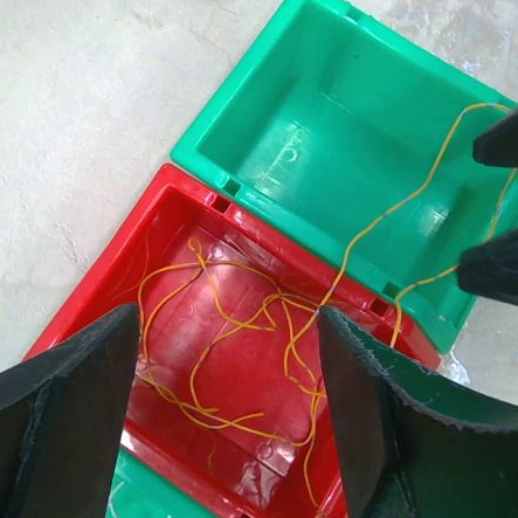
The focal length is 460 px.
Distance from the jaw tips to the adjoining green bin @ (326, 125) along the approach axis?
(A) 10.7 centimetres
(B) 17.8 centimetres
(B)
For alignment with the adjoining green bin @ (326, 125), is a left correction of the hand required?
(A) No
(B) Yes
(A)
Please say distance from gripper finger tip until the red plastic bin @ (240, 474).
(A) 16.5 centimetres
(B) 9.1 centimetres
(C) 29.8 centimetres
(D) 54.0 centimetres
(A)
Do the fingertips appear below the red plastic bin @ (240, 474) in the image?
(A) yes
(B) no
(B)
